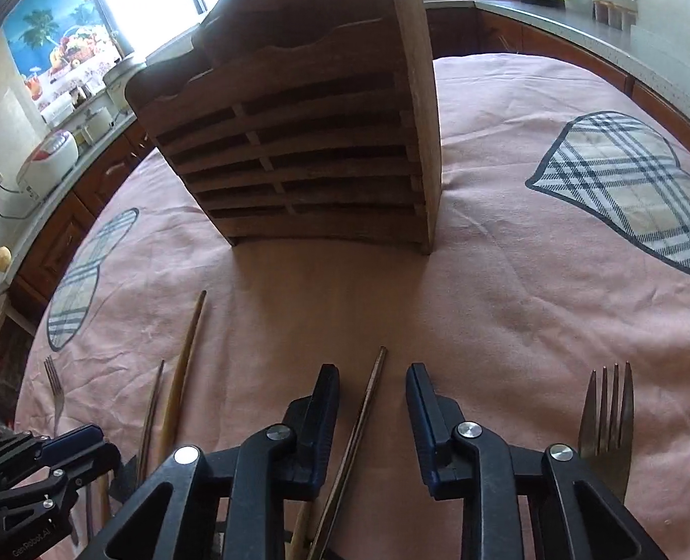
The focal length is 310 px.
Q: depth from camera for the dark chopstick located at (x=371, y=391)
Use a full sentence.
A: The dark chopstick located at (x=371, y=391) sits 4.5 in from the camera.
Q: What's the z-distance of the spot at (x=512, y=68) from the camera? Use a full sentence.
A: Measured from the camera, the spot at (x=512, y=68) is 10.7 in away.
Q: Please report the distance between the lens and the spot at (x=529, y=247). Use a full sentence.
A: From the lens, the spot at (x=529, y=247) is about 5.2 in away.
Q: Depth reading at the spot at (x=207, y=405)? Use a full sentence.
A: The estimated depth of the spot at (x=207, y=405) from the camera is 5.1 in.
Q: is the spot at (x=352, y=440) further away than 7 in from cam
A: No
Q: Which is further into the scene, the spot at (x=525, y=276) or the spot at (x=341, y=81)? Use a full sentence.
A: Comparing the spot at (x=341, y=81) and the spot at (x=525, y=276), the more distant object is the spot at (x=525, y=276).
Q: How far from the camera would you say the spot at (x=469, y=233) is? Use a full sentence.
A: From the viewpoint of this photo, the spot at (x=469, y=233) is 5.8 in away.
